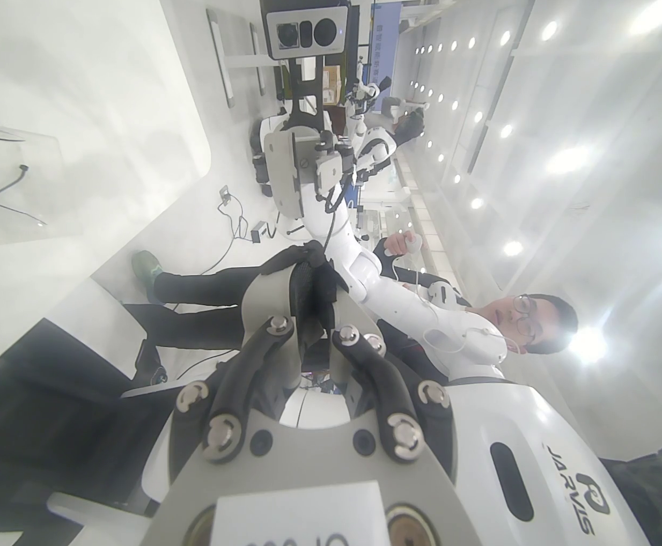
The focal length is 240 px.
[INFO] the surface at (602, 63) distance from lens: 335 cm
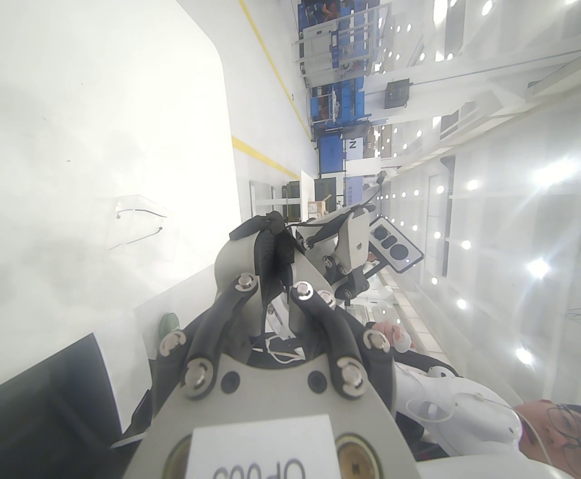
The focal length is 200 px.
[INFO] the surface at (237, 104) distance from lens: 209 cm
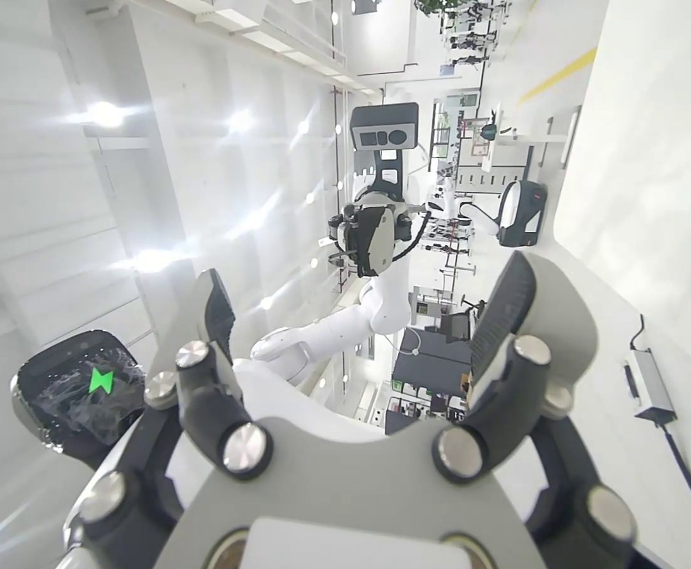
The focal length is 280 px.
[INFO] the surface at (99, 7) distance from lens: 278 cm
